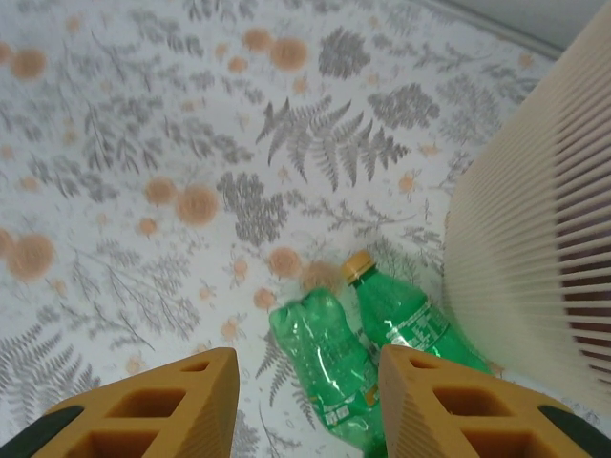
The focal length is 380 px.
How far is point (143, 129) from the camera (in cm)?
40.0
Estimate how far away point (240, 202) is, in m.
0.379
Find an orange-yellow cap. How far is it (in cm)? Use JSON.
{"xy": [359, 262], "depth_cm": 32.0}
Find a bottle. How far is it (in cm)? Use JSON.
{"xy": [336, 371], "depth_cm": 29.0}
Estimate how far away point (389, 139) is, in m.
0.389
